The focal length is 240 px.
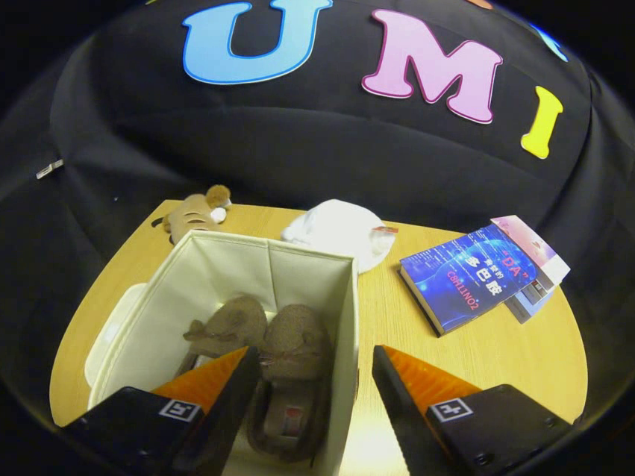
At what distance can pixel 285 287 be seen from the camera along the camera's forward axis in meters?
0.275

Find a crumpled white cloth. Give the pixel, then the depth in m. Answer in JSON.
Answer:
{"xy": [342, 230], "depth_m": 0.349}

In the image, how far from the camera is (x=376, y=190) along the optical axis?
0.603 metres

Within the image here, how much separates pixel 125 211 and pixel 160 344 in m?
0.687

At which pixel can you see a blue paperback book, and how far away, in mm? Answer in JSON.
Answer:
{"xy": [472, 274], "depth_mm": 366}

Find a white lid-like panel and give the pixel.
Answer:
[116,327]

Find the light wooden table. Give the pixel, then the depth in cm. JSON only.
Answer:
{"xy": [510, 357], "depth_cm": 28.4}

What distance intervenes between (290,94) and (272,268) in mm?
428

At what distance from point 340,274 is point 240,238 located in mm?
109

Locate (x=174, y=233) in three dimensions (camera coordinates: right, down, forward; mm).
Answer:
(-276, -15, 419)

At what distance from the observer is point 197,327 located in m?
0.252

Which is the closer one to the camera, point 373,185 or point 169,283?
point 169,283

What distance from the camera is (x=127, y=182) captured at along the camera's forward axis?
554mm

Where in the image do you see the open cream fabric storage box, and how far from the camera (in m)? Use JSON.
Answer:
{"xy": [301, 274], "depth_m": 0.255}

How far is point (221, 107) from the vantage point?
44.8cm

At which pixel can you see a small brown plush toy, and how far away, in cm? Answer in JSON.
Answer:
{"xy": [198, 213], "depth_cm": 46.1}

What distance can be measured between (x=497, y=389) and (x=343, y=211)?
0.330 metres

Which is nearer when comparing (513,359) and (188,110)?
(513,359)

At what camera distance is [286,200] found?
62.6 cm

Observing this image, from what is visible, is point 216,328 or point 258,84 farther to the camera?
point 258,84

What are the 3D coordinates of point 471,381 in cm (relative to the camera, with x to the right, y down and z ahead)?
(23.9, 25.0, 25.8)

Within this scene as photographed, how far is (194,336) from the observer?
9.45 inches

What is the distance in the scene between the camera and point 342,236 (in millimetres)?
346
